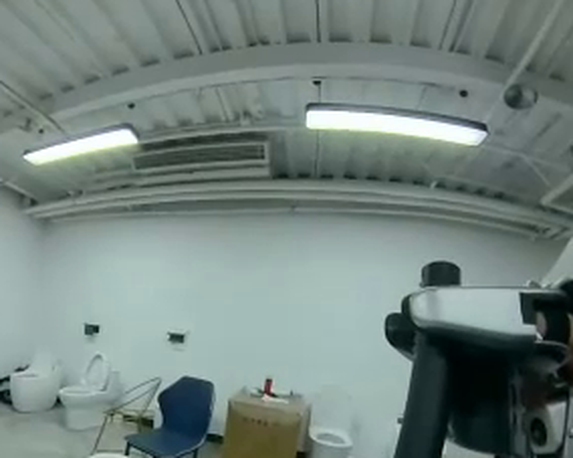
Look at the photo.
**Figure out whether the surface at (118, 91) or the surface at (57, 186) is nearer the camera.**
Comparing how far the surface at (57, 186) and the surface at (118, 91) are from the camera, the nearer is the surface at (118, 91).

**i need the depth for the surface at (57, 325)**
The distance from the camera to the surface at (57, 325) comes out to 2.91 meters.

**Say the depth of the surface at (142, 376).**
The distance from the camera to the surface at (142, 376) is 2.73 meters.

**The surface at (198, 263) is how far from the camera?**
The surface at (198, 263) has a depth from the camera of 3.19 meters.

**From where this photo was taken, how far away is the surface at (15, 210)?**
From the lens, the surface at (15, 210) is about 2.94 meters away.

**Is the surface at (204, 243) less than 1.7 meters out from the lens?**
no

